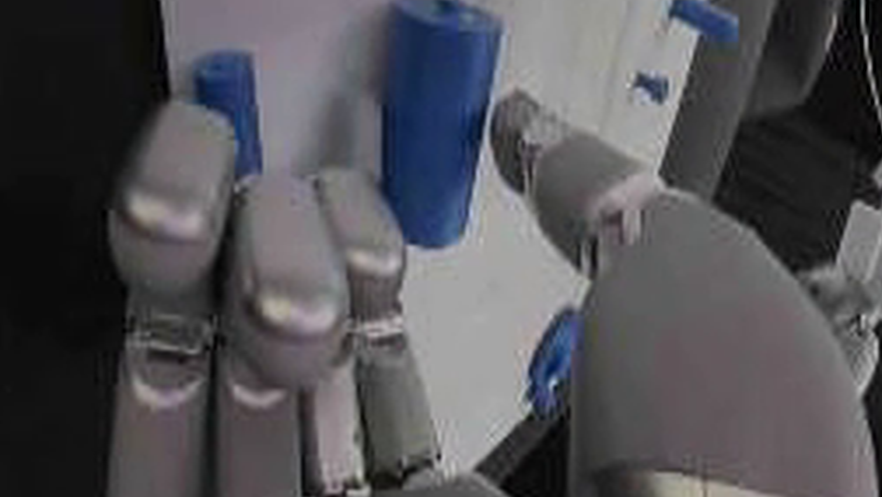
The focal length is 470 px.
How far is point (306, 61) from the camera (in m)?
0.128
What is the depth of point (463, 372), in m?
0.280
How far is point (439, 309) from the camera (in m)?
0.228
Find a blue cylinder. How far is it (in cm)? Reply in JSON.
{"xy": [442, 54], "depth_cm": 12.9}
